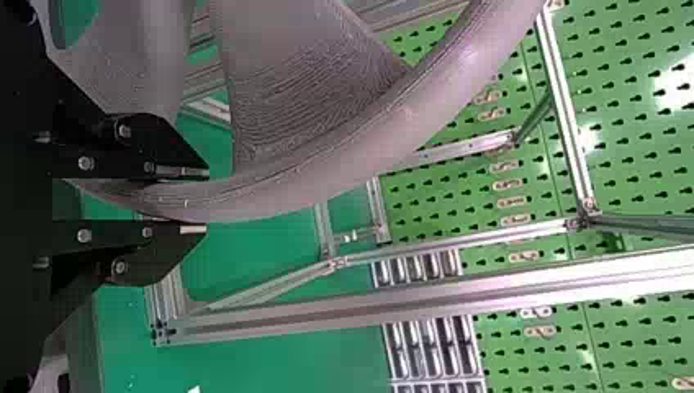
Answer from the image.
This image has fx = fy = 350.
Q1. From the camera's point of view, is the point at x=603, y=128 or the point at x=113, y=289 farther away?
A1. the point at x=603, y=128

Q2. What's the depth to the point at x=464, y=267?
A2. approximately 99.4 cm

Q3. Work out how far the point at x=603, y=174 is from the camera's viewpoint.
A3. approximately 90.3 cm

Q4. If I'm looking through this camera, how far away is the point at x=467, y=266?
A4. approximately 99.0 cm

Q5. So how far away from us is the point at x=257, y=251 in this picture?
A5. approximately 44.5 cm

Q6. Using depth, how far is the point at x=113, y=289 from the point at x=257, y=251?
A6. approximately 19.9 cm

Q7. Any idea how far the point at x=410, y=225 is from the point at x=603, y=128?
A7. approximately 56.2 cm

